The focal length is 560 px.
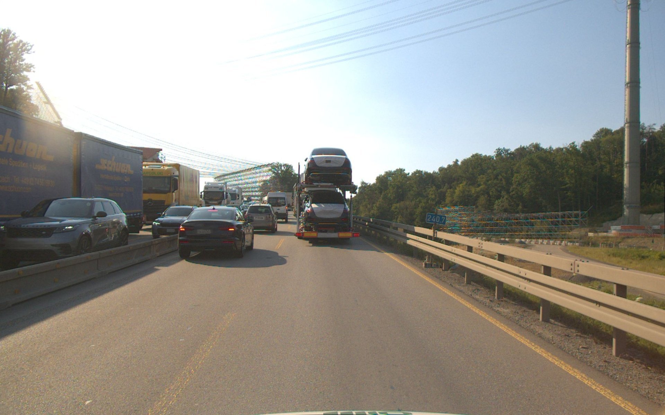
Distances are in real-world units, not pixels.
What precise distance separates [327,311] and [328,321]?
73 centimetres

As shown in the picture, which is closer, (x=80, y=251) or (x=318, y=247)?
(x=80, y=251)

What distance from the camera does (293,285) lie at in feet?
35.7

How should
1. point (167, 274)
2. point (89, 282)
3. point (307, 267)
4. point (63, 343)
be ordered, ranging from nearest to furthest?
point (63, 343)
point (89, 282)
point (167, 274)
point (307, 267)

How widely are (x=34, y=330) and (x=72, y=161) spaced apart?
47.0 feet

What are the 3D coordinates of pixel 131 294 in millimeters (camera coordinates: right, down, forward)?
(-3533, 1482, 9559)

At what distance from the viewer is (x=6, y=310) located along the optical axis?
8.03 m

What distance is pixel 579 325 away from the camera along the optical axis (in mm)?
7907

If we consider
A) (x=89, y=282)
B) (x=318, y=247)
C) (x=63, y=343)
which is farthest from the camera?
(x=318, y=247)

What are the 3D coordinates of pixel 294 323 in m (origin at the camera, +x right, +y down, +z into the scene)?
(-0.57, 1.51, 7.38)

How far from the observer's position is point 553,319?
8341mm

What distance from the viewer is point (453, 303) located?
8977 mm

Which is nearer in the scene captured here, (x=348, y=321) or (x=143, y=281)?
(x=348, y=321)

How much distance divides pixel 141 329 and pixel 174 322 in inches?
20.2

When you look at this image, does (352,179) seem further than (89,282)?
Yes

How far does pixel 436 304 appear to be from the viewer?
9061mm

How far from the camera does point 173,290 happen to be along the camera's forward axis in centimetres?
1015

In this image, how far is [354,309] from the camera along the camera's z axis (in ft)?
27.6

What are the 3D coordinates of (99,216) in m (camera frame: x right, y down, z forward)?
(-6.20, 0.31, 14.53)

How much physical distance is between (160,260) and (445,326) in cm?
1040

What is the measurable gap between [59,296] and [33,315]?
1.66m

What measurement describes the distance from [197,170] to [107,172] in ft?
63.6

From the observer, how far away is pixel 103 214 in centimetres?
1467
